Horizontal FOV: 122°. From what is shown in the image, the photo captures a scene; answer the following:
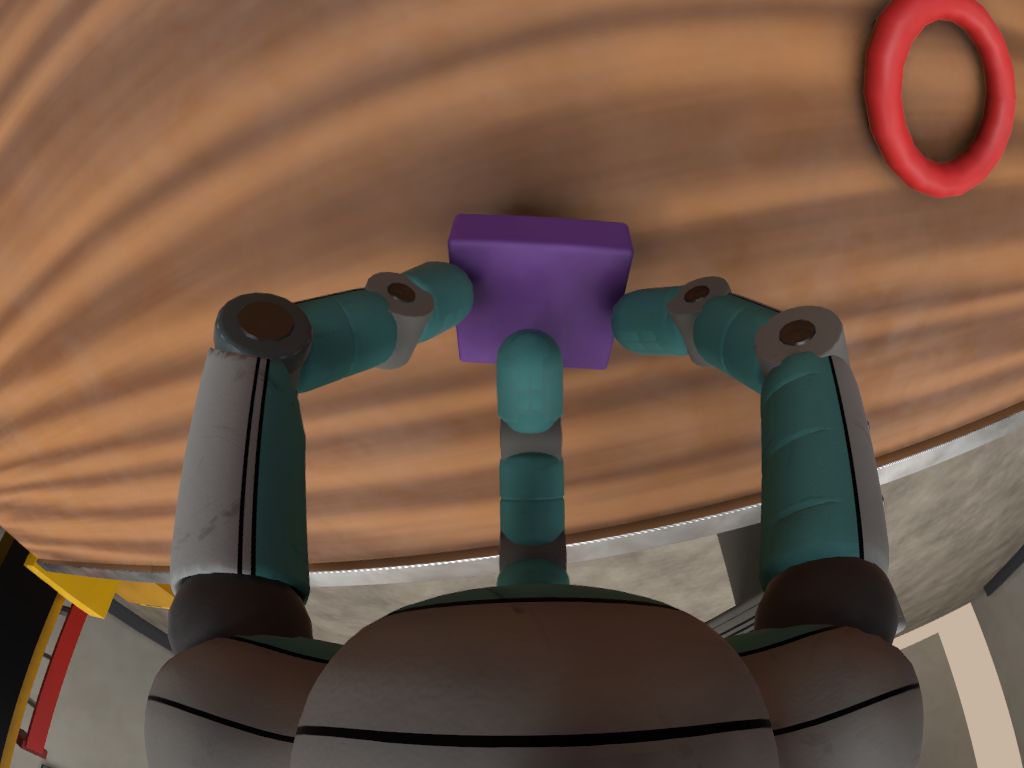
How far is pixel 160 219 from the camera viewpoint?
0.604 feet

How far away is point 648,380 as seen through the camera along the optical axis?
0.819 feet

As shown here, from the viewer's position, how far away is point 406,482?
0.31 meters

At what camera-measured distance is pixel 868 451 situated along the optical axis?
0.07 m

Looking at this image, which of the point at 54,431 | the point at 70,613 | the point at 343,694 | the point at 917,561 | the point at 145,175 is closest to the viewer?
the point at 343,694

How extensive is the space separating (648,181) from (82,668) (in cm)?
536.0

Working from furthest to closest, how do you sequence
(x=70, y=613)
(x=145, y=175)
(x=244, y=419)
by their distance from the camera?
(x=70, y=613)
(x=145, y=175)
(x=244, y=419)

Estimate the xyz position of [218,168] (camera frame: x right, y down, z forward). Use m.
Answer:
(-0.131, -0.096, 0.171)

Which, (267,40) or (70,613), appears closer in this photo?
(267,40)

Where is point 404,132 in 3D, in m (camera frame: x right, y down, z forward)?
(-0.042, -0.099, 0.168)

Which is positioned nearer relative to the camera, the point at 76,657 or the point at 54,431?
the point at 54,431

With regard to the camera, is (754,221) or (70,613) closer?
(754,221)

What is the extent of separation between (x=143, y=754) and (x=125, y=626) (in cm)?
138.0

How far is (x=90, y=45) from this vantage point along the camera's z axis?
12.0 centimetres

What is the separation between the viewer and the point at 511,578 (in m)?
0.14

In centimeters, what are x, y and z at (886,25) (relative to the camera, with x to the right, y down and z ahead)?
(15.0, -14.3, 11.1)

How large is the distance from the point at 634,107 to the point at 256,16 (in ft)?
0.51

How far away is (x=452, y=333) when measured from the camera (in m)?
0.23

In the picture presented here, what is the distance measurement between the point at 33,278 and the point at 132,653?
5340mm

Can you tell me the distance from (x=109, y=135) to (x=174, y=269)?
0.266ft

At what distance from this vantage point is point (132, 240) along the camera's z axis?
0.622ft

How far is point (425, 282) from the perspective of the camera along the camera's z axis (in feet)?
0.43

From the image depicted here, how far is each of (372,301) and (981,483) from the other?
3.38 meters
